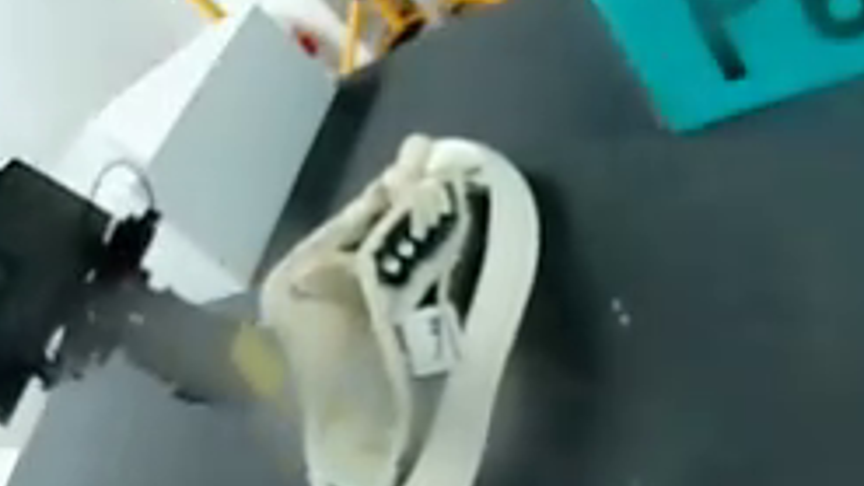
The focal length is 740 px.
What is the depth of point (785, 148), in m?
0.373
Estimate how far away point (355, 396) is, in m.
0.376
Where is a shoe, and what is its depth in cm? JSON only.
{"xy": [393, 309], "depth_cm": 36.8}
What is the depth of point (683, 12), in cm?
36.5
